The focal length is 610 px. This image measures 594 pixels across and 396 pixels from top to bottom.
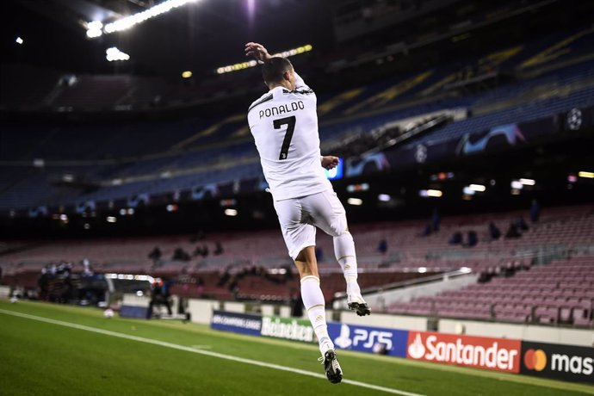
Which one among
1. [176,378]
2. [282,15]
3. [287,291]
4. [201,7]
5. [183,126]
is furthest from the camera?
[183,126]

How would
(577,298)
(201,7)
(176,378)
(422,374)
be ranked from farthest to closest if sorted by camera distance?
(201,7), (577,298), (422,374), (176,378)

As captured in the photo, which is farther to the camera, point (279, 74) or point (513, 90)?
point (513, 90)

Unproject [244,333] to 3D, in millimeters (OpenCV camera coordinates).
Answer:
(-1733, 4437, 19812)

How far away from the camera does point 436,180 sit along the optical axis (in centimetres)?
2889

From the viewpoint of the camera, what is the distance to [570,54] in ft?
101

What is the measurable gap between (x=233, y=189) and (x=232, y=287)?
6.61 metres

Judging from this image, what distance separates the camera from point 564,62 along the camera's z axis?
30.3 metres

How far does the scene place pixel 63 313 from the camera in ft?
75.8

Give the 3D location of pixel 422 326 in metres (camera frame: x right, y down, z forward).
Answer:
(3.54, 3.64, 17.12)

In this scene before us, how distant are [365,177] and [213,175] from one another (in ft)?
49.5

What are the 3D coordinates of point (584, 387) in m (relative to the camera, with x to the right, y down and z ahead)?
(5.06, 3.34, 10.64)

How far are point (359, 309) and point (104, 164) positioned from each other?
51967 mm

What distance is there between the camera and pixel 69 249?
5081 cm

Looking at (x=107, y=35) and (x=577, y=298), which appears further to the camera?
(x=577, y=298)

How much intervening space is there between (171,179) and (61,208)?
28.9ft

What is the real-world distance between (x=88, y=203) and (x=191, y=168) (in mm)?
7983

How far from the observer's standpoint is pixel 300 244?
5090 millimetres

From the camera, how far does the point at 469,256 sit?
76.2 ft

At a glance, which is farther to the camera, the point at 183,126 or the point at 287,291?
the point at 183,126

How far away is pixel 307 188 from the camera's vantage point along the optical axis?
5.00m

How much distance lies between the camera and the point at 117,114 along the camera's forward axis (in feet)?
182

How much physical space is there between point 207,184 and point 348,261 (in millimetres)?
33430
